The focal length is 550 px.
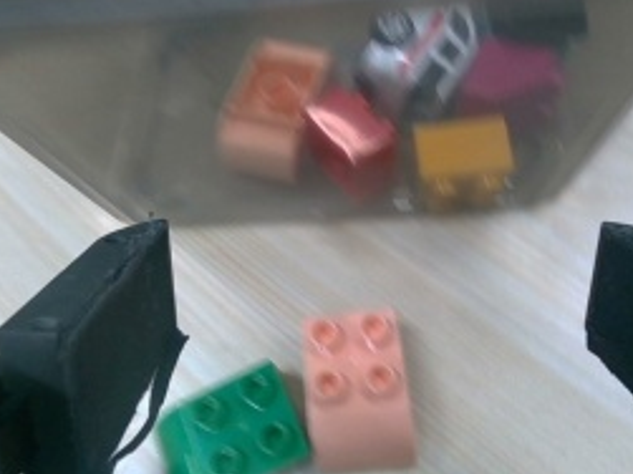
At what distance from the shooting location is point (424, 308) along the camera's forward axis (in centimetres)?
20.2

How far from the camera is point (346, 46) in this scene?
12.2cm

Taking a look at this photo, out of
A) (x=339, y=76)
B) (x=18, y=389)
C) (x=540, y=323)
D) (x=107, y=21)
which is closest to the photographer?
(x=18, y=389)

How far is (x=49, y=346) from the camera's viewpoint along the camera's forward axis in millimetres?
64

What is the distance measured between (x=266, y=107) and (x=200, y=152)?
3.4 centimetres

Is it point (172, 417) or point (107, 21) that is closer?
point (107, 21)

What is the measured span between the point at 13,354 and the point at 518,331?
0.169m

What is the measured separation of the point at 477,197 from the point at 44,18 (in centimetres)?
15.2

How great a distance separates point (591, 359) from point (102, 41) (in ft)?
0.580

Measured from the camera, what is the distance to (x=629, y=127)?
0.224m

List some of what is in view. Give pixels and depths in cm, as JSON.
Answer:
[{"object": "pink brick", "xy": [361, 389], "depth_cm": 17.2}, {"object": "green brick", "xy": [233, 434], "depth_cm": 17.1}, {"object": "small white toy car", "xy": [422, 51], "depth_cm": 12.6}]

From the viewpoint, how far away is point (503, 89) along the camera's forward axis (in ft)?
0.464

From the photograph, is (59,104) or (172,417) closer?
(59,104)

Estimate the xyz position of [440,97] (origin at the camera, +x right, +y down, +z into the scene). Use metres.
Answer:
(0.033, -0.037, 0.143)

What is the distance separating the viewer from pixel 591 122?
16.0 cm

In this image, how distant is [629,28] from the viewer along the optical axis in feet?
0.402

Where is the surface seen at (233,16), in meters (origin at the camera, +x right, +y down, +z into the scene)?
(-0.016, -0.042, 0.102)

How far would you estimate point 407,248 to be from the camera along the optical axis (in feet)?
0.699
